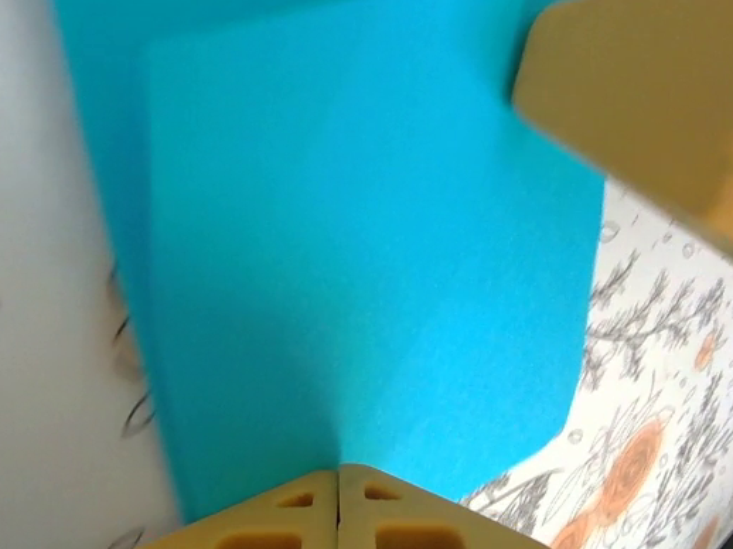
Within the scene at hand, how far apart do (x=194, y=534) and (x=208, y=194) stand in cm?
4.2

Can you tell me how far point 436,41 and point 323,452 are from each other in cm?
6.4

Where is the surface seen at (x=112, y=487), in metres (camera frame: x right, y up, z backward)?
(-0.031, -0.026, -0.066)

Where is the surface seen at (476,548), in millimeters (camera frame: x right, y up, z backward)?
(13, -32, -65)

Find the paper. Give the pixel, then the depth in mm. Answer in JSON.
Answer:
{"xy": [347, 234], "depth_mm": 78}

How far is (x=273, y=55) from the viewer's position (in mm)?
63

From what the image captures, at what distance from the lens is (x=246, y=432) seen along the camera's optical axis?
0.077 m

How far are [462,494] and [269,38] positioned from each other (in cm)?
10.1

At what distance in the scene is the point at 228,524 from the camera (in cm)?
7.0

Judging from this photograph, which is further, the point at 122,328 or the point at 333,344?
the point at 333,344

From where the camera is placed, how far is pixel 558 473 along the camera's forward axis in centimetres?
15.5

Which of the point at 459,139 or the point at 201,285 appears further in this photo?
the point at 459,139

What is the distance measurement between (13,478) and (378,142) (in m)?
0.060

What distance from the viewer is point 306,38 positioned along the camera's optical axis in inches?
2.56

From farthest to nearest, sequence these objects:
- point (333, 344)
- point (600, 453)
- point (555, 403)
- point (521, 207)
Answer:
point (600, 453) → point (555, 403) → point (521, 207) → point (333, 344)

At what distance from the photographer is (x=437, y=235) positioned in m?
0.091

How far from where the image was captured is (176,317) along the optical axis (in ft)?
0.212

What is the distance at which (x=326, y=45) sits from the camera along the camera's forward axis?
0.067 m
